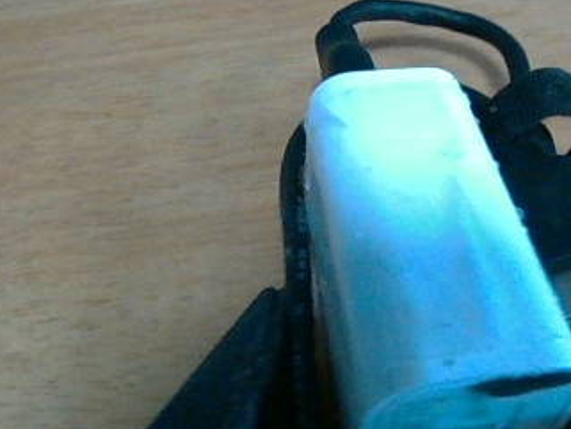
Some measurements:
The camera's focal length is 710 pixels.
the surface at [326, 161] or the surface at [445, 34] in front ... the surface at [326, 161]
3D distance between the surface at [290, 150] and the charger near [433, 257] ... 1.7 inches
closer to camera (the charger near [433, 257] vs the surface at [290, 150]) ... the charger near [433, 257]
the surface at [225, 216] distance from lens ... 4.7 inches
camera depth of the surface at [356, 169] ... 3.2 inches
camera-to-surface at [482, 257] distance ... 2.9 inches
